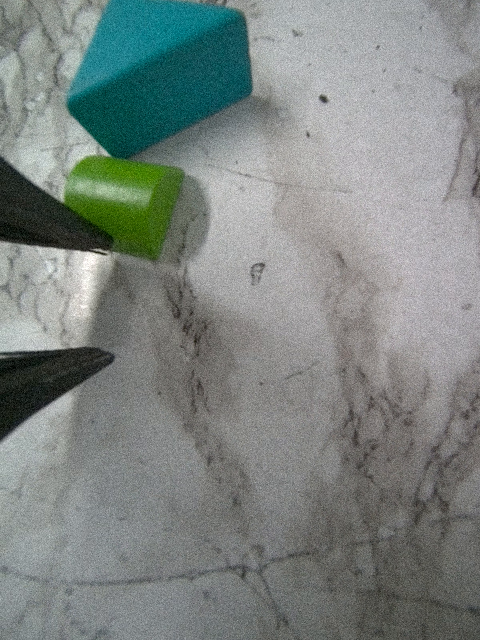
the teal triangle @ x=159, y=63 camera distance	7.7 cm.
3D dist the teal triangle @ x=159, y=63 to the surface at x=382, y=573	17.3 cm.
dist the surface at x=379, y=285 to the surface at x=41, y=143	14.0 cm.
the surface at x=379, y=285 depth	9.4 cm.
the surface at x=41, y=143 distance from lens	11.0 cm.
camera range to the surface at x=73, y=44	11.1 cm.
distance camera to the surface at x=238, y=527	9.6 cm.
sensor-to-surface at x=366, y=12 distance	9.8 cm.
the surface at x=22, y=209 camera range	5.9 cm.
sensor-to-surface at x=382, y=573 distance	9.1 cm.
